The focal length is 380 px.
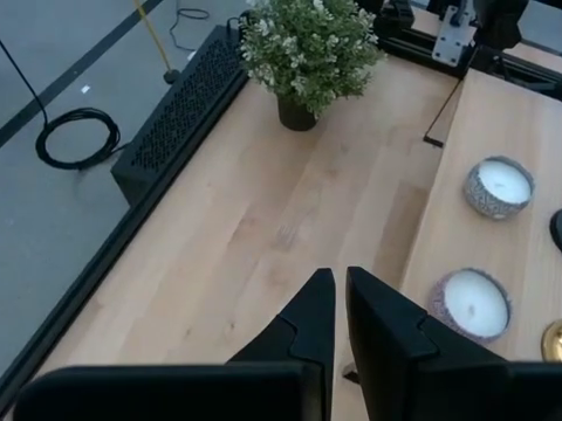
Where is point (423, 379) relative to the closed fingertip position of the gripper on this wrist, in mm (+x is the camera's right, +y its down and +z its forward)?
(4, 4, -56)

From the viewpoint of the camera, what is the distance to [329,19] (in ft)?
1.43

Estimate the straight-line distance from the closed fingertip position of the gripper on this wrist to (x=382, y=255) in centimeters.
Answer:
42.3

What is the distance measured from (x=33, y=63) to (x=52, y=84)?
0.18m

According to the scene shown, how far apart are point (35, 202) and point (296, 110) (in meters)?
1.30

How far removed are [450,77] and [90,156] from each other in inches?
54.11

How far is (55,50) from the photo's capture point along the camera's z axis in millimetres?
1886

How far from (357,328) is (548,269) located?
1.170ft

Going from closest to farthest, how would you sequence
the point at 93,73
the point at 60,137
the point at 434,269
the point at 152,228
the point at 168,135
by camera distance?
1. the point at 434,269
2. the point at 152,228
3. the point at 168,135
4. the point at 60,137
5. the point at 93,73

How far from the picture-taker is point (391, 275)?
498 mm

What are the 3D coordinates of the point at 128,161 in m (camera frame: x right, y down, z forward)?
(-0.351, -0.112, 0.892)

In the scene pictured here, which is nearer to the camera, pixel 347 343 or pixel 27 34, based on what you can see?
pixel 347 343

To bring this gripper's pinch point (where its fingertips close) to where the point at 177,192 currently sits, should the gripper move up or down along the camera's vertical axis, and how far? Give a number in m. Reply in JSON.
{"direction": "up", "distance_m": 0.045}

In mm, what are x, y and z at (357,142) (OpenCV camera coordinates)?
(125, -111, 612)

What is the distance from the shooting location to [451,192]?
0.39 m

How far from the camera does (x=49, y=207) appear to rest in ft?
4.77

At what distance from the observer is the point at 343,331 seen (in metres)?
0.46

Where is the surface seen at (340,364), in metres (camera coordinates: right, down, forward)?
(0.069, 0.179, 0.435)

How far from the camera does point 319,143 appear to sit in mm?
605

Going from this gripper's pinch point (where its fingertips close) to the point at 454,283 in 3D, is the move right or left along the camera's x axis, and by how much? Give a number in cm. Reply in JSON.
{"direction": "right", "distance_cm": 12.9}

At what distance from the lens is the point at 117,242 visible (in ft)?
1.58

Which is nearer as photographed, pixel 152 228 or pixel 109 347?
pixel 109 347

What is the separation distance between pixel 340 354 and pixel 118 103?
166.2 cm

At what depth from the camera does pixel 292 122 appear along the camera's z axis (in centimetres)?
60.2

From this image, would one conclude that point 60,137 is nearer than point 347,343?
No

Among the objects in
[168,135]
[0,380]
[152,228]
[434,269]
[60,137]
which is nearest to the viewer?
[434,269]

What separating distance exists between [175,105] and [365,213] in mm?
669
